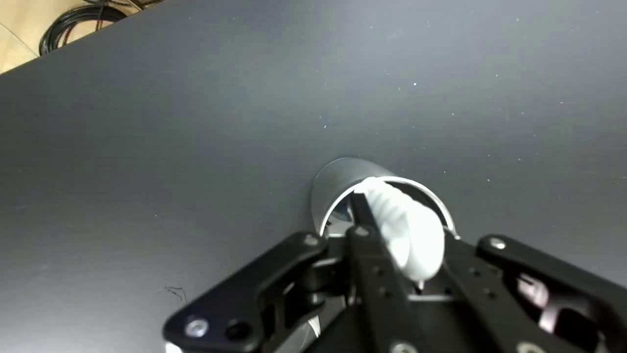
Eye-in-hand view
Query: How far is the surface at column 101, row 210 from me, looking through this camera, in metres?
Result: 0.453
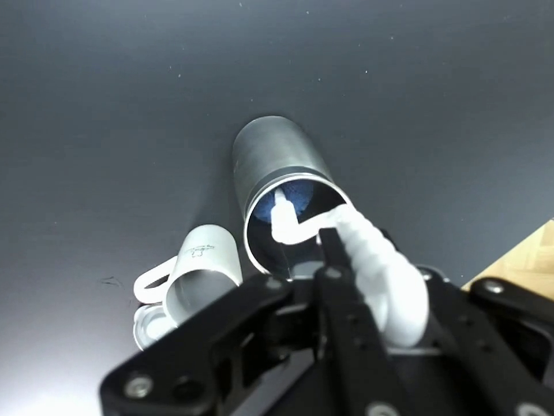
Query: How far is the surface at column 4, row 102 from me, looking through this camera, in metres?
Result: 0.472
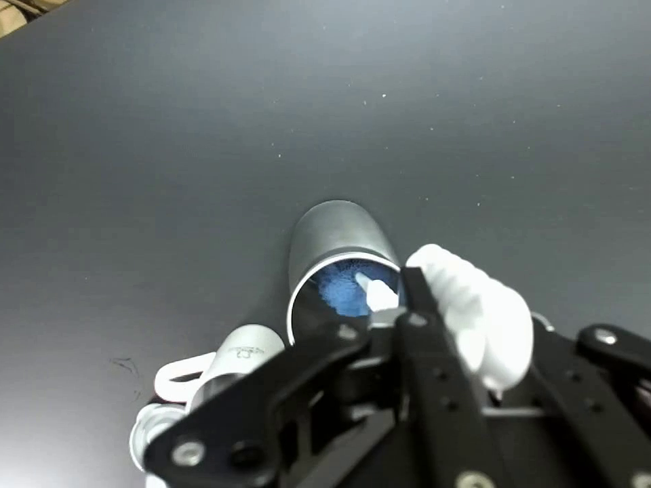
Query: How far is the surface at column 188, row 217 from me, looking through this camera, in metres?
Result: 0.525
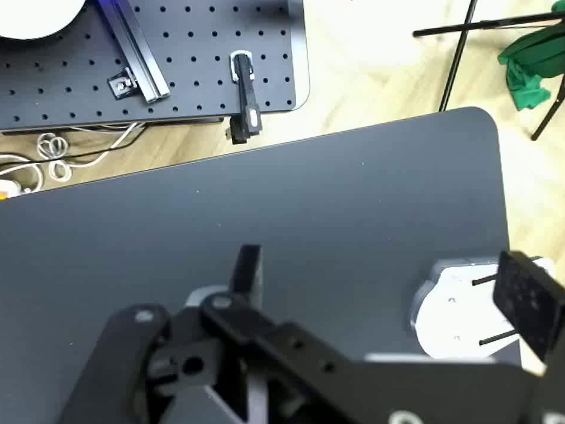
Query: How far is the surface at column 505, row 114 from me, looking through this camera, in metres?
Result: 1.607
